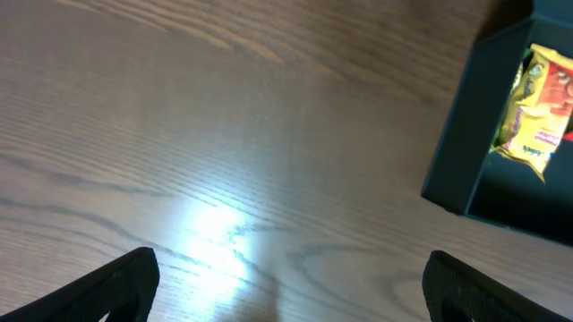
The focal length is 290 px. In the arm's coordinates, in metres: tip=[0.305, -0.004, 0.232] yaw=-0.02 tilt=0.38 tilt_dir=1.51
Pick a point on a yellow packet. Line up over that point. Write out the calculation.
Yellow packet: pixel (534, 125)
Spot straight below the gripper: (284, 174)
Gap right in the image: about 0.232 m
Gap up in the image: about 0.055 m
Image right, in the arm's axes = (cos(yaw), sin(yaw)) = (cos(-0.02), sin(-0.02)) = (1.000, -0.020)
Image up, in the arm's axes = (-sin(yaw), cos(yaw)) = (0.020, 1.000)
Move = gap right * image right + gap up * image up = 0.232 * (1.000, -0.020) + 0.055 * (0.020, 1.000) = (0.233, 0.050) m
Goal = tip + move = (0.305, -0.004) + (0.233, 0.050) = (0.538, 0.046) m
Length of the move = sqrt(0.233^2 + 0.050^2) = 0.238 m
Lined up to begin with (within 0.02 m)? 0.238 >= 0.02, so no
